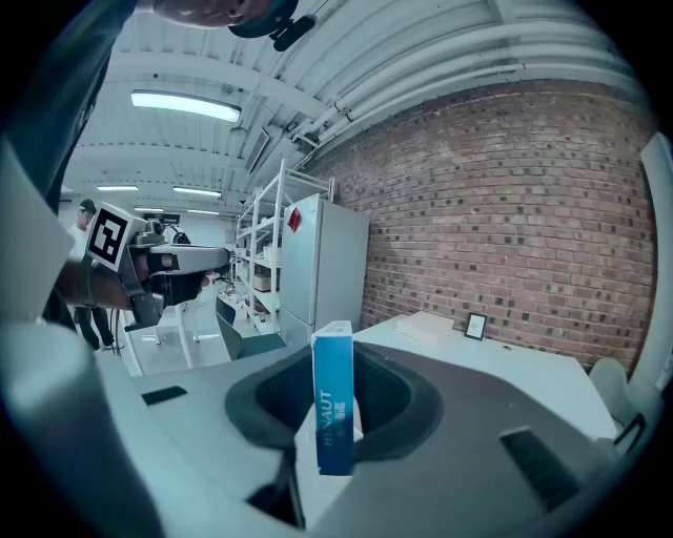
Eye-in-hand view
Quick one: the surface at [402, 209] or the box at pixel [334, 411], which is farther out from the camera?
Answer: The surface at [402, 209].
